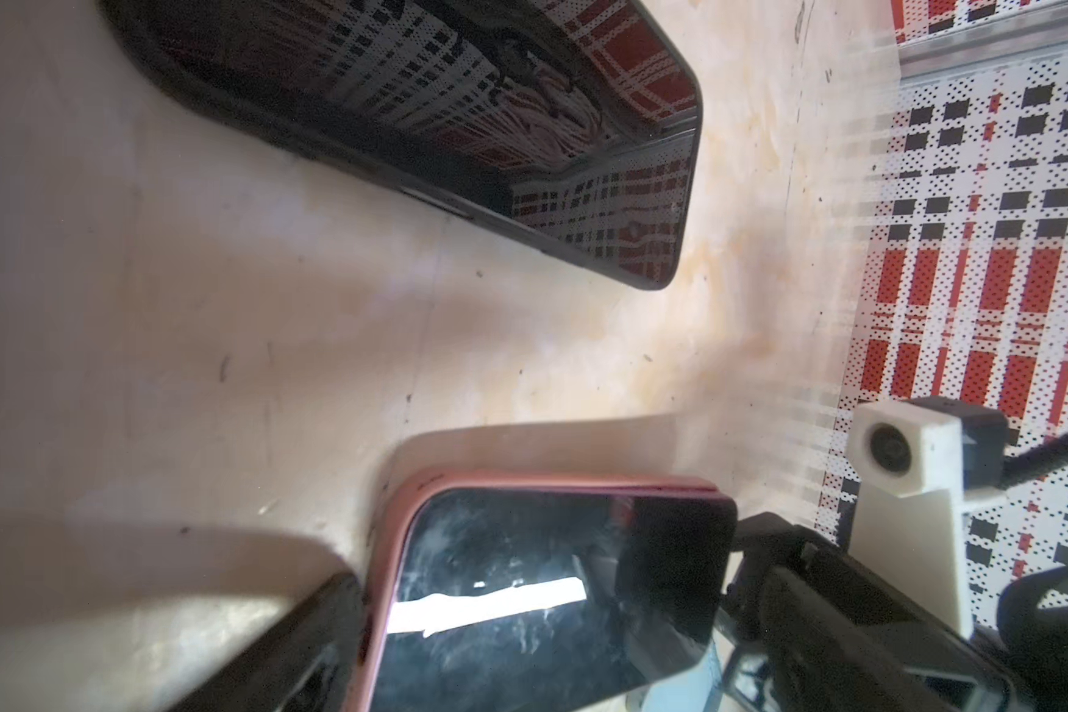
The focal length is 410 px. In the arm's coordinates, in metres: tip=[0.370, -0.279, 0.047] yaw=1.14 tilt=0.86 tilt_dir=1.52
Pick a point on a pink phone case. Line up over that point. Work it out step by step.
Pink phone case: at (403, 506)
Going straight down, the gripper lands at: (496, 558)
Gap right in the picture ~ -0.019 m
Gap up in the picture ~ 0.018 m
Picture right, in the arm's axes = (cos(yaw), sin(yaw)) = (cos(1.14), sin(1.14)) = (0.418, 0.909)
Picture up, in the arm's axes = (-sin(yaw), cos(yaw)) = (-0.909, 0.418)
Move = gap right * picture right + gap up * picture up = -0.019 * (0.418, 0.909) + 0.018 * (-0.909, 0.418) = (-0.024, -0.010) m
New position = tip + move = (0.370, -0.279) + (-0.024, -0.010) = (0.346, -0.289) m
Length of the move = sqrt((-0.024)**2 + (-0.010)**2) = 0.026 m
Lined up already (within 0.02 m)? 0.026 >= 0.02, so no
